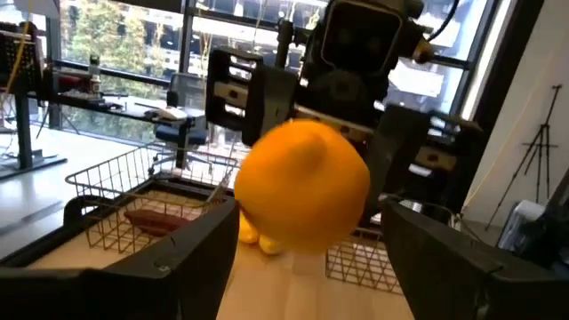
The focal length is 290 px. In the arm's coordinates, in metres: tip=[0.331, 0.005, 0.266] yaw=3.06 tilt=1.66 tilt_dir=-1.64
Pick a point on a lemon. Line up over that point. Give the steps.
Lemon: at (302, 190)
Going straight down, the gripper lands at: (313, 213)
Error right in the image: about -0.007 m
Error up in the image: about -0.012 m (measured parallel to the ground, though from here the point appears above the landing spot)
Image right, in the arm's axes = (cos(yaw), sin(yaw)) = (cos(3.06), sin(3.06)) = (-0.997, 0.082)
Image up, in the arm's axes = (-sin(yaw), cos(yaw)) = (-0.082, -0.997)
Move = error right * image right + error up * image up = -0.007 * (-0.997, 0.082) + (-0.012) * (-0.082, -0.997) = (0.008, 0.011) m
Goal = tip + move = (0.331, 0.005) + (0.008, 0.011) = (0.339, 0.016) m
Distance to move = sqrt(0.008^2 + 0.011^2) = 0.014 m
Already lined up (within 0.02 m)? 0.014 < 0.02, so yes
